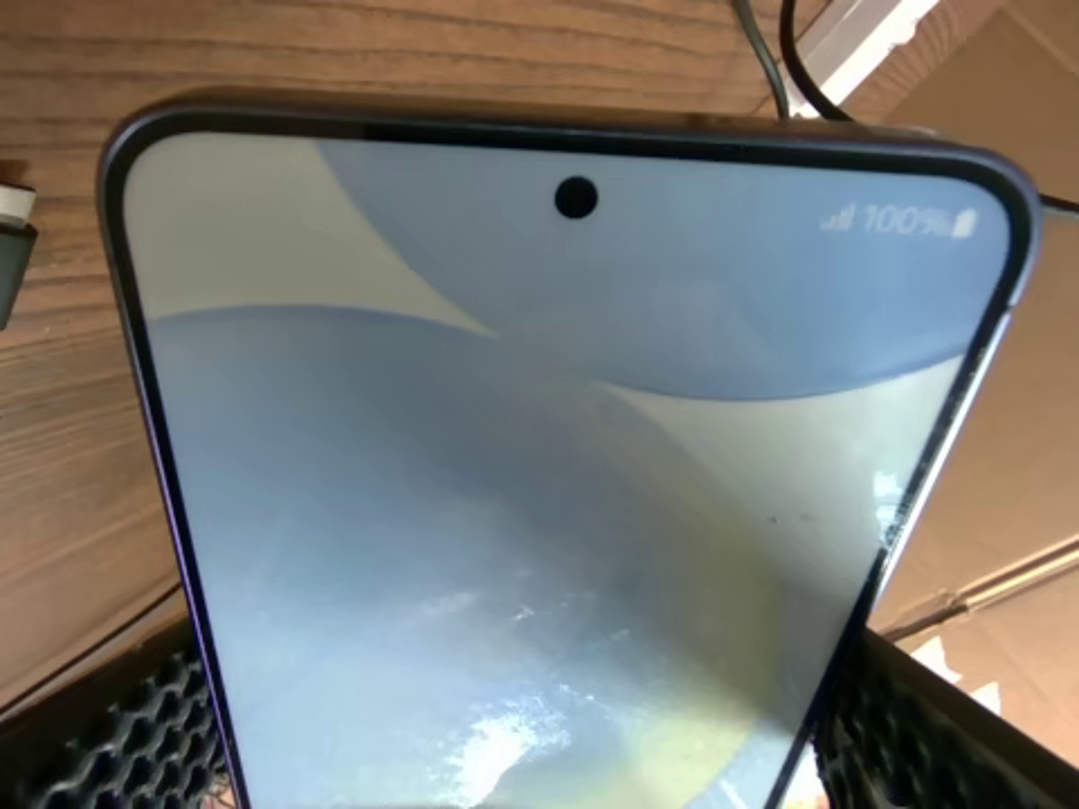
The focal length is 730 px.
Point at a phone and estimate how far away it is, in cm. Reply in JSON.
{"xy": [560, 362], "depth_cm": 6.6}
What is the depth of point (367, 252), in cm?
6.1
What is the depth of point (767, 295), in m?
0.062
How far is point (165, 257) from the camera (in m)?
0.062
